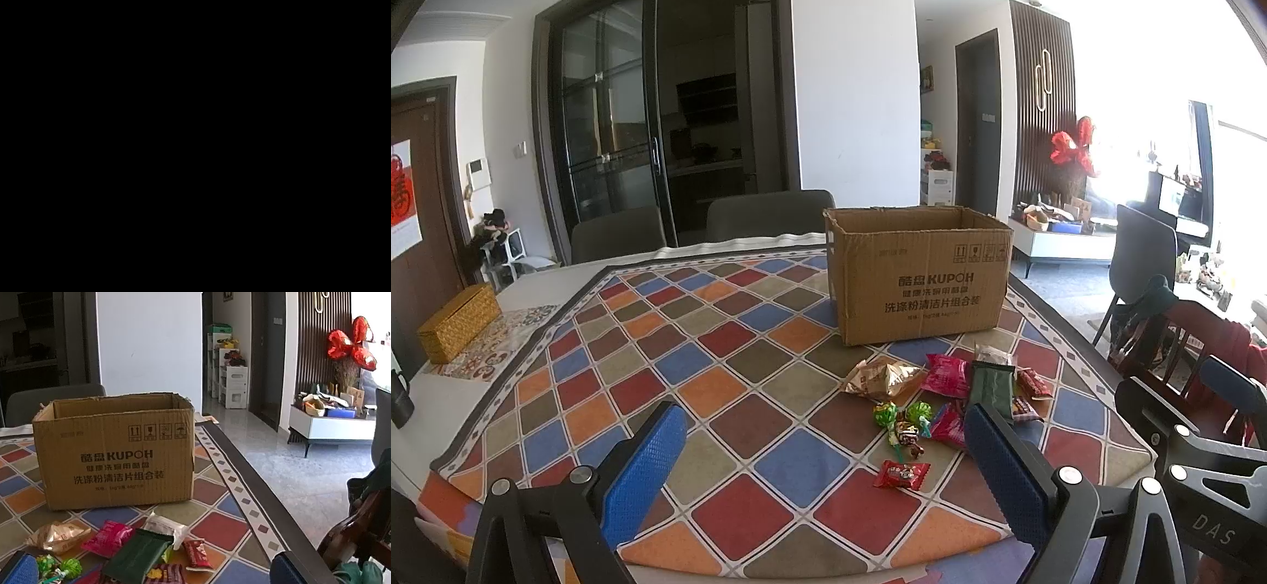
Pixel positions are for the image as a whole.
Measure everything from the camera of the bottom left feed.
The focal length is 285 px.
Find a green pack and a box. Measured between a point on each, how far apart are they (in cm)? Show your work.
Green pack: pixel (134, 559), depth ≈ 30.3 cm
Box: pixel (113, 455), depth ≈ 40.0 cm
Gap in the image plane ≈ 12.4 cm
Depth gap = 40.0 − 30.3 = 9.7 cm
Distance = √(gap in the image plane² + depth gap²) = √(12.4² + 9.7²) = 15.7 cm
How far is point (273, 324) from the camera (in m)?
2.806
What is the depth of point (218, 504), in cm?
44.8
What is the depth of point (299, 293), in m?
1.993
